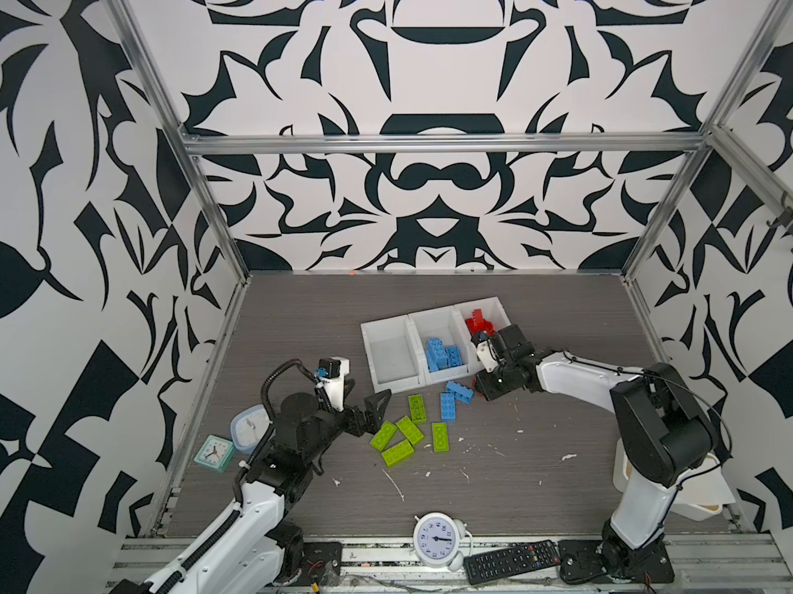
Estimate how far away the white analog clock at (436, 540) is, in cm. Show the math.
Edges: (414, 538), (459, 543)
Actual span: about 8.4 cm
Span in pixels = sqrt((459 - 414)^2 + (543 - 538)^2) = 45 px
Focal length: about 410 px
Distance from the camera = focal length * actual span / span in pixels = 410 * 8.4 / 45 = 76.5 cm
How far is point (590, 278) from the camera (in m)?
1.25
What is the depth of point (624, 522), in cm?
64.2
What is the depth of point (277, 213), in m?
1.11
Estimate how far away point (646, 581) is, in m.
0.73
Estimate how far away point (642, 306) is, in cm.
123.9
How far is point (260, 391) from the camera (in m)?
0.58
